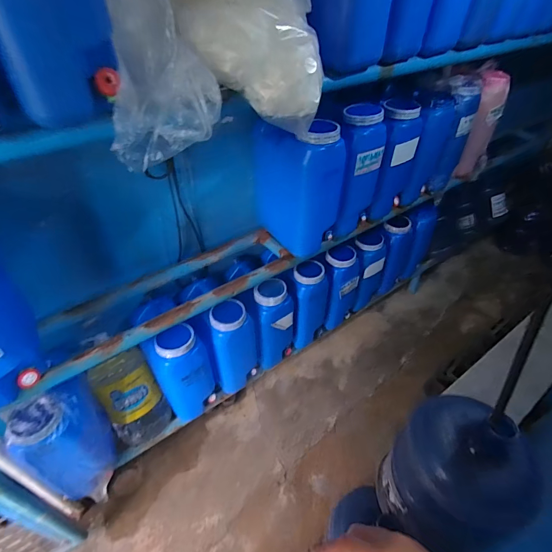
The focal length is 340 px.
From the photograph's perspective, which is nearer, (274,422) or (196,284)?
(196,284)

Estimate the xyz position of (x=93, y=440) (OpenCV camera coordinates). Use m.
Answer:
(-0.546, 0.493, 1.019)

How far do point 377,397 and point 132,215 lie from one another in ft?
4.294

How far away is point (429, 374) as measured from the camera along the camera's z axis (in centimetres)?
168.2

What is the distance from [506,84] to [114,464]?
2.068 metres

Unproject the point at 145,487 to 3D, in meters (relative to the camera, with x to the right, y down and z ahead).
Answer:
(-0.482, 0.780, 1.254)

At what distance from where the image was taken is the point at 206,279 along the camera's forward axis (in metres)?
1.280

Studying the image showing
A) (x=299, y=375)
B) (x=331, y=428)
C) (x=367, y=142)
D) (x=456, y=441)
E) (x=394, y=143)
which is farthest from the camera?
(x=299, y=375)

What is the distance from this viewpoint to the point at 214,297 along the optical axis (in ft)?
3.391

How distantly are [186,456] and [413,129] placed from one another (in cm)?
147.3

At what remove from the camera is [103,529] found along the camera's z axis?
1.155 meters

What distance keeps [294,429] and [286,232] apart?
857mm

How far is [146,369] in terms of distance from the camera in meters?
1.174

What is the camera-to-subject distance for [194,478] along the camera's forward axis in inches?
50.84

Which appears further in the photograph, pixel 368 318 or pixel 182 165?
pixel 368 318

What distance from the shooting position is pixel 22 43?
493mm

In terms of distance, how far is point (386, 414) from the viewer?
153.4cm

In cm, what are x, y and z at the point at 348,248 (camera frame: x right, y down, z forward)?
(30.2, -11.3, 141.2)

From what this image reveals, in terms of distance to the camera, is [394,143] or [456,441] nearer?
[456,441]

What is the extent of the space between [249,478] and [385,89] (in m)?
1.571

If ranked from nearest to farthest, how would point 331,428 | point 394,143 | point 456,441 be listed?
point 456,441 → point 394,143 → point 331,428

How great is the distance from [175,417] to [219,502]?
13.65 inches

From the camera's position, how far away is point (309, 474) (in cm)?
131.4
